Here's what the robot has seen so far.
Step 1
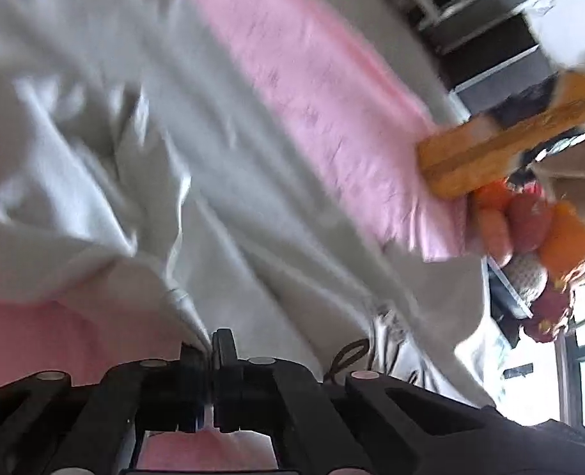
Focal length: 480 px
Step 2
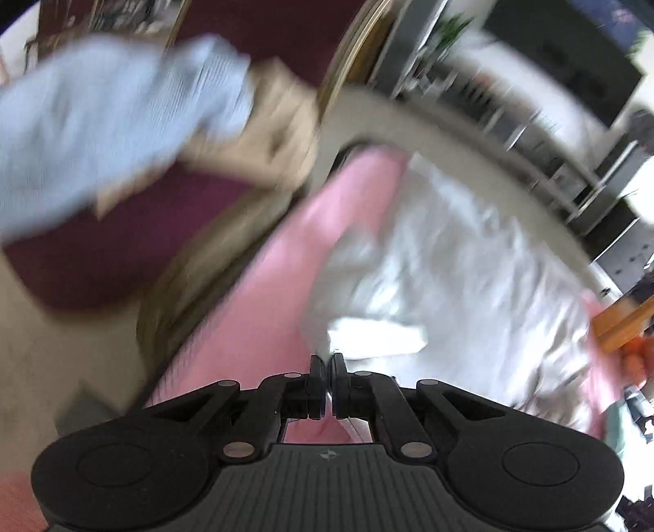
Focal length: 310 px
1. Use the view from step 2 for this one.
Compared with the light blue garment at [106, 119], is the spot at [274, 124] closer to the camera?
no
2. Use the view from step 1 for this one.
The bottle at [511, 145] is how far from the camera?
I'd say 0.514 metres.
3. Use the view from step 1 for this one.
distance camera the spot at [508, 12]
About 2.093 metres.
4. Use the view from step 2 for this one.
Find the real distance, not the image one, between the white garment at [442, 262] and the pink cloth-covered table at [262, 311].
That's roughly 0.231 metres.
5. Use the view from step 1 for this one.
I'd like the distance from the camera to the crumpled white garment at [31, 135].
The camera is 0.161 metres from the crumpled white garment at [31, 135].
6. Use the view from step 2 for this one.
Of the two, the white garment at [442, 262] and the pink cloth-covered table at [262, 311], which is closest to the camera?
I'd say the pink cloth-covered table.
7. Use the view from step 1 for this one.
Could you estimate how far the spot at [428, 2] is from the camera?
Roughly 2.081 metres.
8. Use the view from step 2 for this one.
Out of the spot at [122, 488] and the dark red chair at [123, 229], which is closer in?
Looks like the spot at [122, 488].
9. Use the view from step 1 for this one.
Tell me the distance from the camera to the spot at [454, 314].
About 0.406 metres.
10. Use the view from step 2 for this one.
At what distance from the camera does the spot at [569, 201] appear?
It's about 1.642 metres away.
